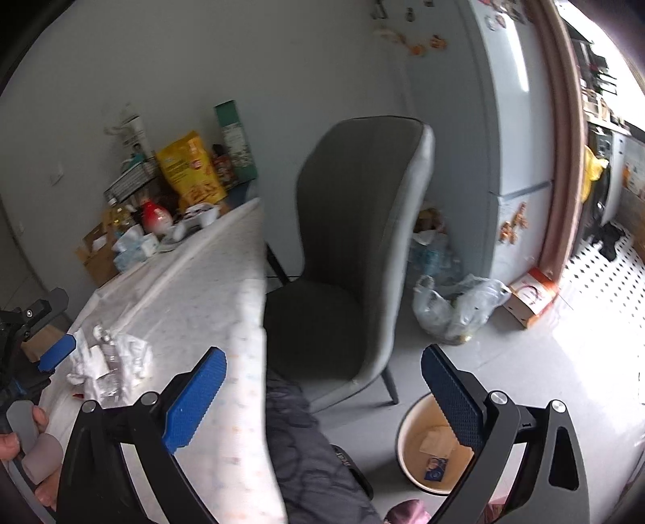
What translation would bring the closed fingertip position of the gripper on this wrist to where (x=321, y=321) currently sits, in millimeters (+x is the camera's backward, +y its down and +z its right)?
(-513, 82, -5)

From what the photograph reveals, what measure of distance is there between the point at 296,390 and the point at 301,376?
0.099m

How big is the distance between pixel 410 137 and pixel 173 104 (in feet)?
3.243

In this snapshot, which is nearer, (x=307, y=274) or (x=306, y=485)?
(x=306, y=485)

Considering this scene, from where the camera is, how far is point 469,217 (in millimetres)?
826

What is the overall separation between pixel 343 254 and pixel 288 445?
0.483 m

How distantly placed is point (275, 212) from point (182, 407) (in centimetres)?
108.0

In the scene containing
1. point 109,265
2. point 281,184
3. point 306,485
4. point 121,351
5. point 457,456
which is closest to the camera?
point 306,485

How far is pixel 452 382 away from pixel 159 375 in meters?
0.323

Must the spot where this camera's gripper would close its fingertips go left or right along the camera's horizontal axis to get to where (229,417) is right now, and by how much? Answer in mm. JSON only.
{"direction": "left", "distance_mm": 89}

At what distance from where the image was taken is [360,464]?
2.154ft

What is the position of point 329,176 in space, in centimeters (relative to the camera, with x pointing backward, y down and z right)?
(-57.3, -24.3, 1.6)

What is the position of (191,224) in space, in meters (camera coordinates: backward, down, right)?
(-0.592, -0.139, -0.352)

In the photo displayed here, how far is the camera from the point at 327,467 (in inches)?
8.74

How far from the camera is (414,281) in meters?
1.086

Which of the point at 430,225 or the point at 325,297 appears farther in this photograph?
the point at 430,225

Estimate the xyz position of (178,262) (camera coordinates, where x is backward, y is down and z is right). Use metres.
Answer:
(-0.457, -0.029, -0.302)

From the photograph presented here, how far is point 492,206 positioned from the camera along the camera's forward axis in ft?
2.240

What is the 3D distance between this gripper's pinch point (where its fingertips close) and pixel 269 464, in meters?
0.164

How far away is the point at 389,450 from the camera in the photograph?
2.202ft

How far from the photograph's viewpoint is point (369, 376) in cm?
50.2

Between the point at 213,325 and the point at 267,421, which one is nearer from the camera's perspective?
the point at 267,421

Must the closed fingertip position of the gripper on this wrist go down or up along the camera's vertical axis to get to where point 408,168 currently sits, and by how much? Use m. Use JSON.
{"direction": "up", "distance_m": 0.180}

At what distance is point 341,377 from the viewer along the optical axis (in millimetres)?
502

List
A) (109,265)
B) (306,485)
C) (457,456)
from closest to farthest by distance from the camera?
(306,485) → (457,456) → (109,265)

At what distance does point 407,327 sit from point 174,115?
1375 mm

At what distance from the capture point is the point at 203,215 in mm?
576
